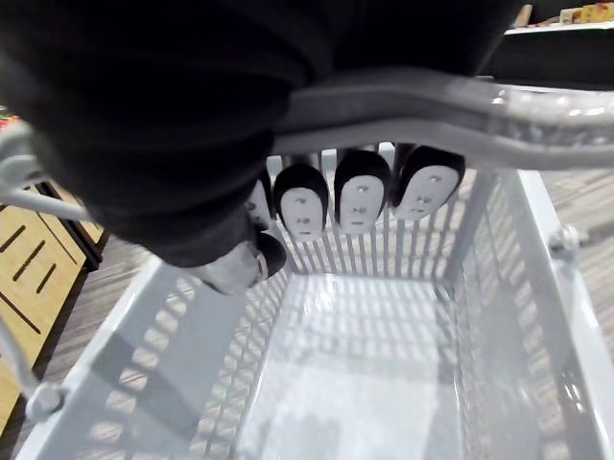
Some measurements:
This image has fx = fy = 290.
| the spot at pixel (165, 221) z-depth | 6.3 centimeters |
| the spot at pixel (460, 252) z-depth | 30.8 centimeters |
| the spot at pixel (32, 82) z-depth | 4.2 centimeters |
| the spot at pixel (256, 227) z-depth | 10.1 centimeters |
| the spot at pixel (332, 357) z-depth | 33.0 centimeters |
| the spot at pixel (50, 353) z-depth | 101.4 centimeters |
